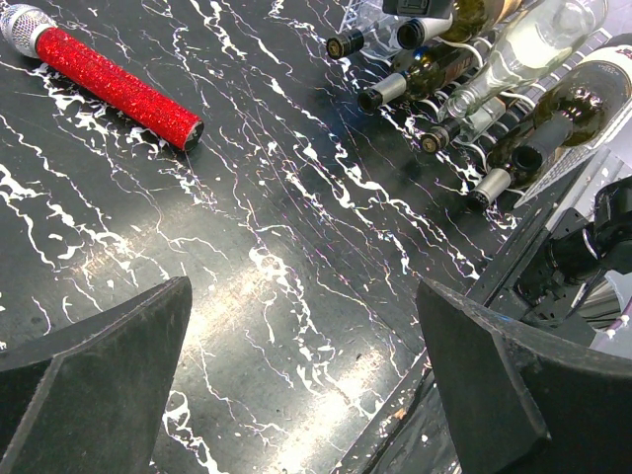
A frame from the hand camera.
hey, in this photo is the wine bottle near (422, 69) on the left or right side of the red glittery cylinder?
right
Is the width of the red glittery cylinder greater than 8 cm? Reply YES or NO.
NO
